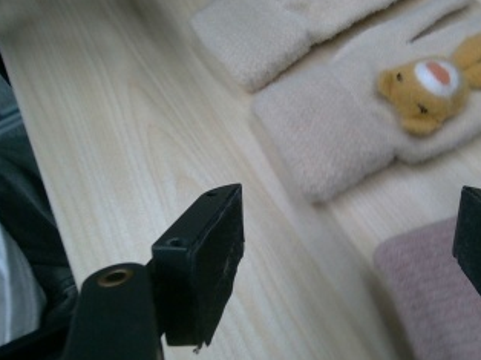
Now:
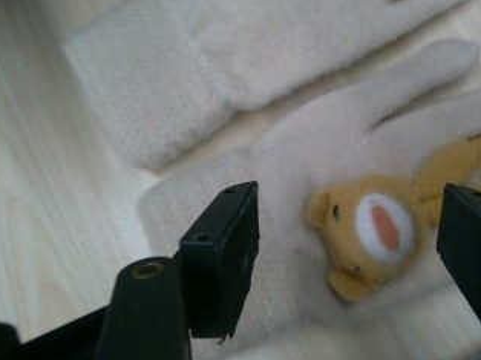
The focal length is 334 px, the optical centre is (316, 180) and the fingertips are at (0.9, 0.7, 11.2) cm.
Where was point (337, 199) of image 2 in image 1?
[398, 71]
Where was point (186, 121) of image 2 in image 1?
[281, 47]
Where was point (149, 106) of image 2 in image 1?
[253, 42]
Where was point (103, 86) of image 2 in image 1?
[219, 36]
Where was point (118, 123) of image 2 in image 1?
[233, 54]
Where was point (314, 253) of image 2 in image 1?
[386, 115]
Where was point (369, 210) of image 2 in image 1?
[424, 64]
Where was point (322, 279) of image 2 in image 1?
[396, 131]
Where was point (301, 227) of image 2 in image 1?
[373, 99]
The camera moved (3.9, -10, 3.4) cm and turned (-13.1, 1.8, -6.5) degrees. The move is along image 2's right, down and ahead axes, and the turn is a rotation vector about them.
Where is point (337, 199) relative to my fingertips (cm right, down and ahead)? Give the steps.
In image 1: (398, 71)
Lens distortion: small
Without the rotation = (398, 71) rotated by (13.1, -1.8, 6.5) degrees = (413, -10)
Shift in y = -10 − 199 = -209 px
Pixels from centre = -10 − 180 = -190 px
Depth = (focal length × move down − pixels from centre × move ahead) / shift = (334 × (-10) − (-190) × 3.4) / (-209) = (-3340 − (-646)) / (-209) = -2694 / (-209) = 12.9 cm
Right of the camera = (x − centre x) × depth / focal length = (337 − 316) × 12.9 / 334 = 0.8 cm
Down from the camera = (y − centre y) × depth / focal length = (199 − 180) × 12.9 / 334 = 0.7 cm
Offset = (right, down, depth) − fingertips = (0.8, 0.7, 12.9) − (0.9, 0.7, 11.2) = (-0.1, 0.0, 1.7) cm
Between the fingers? no
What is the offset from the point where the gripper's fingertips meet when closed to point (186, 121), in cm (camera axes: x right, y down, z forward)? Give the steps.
In image 1: (281, 47)
Lens distortion: small
Without the rotation = (281, 47) rotated by (13.1, -1.8, 6.5) degrees = (287, -57)
Shift in y = -57 − 121 = -178 px
Pixels from centre = -57 − 180 = -237 px
Depth = (focal length × move down − pixels from centre × move ahead) / shift = (334 × (-10) − (-237) × 3.4) / (-178) = (-3340 − (-805.8)) / (-178) = -2534.2 / (-178) = 14.2 cm
Right of the camera = (x − centre x) × depth / focal length = (186 − 316) × 14.2 / 334 = -5.5 cm
Down from the camera = (y − centre y) × depth / focal length = (121 − 180) × 14.2 / 334 = -2.5 cm
Offset = (right, down, depth) − fingertips = (-5.5, -2.5, 14.2) − (0.9, 0.7, 11.2) = (-6.4, -3.2, 3.0) cm
Between the fingers? no
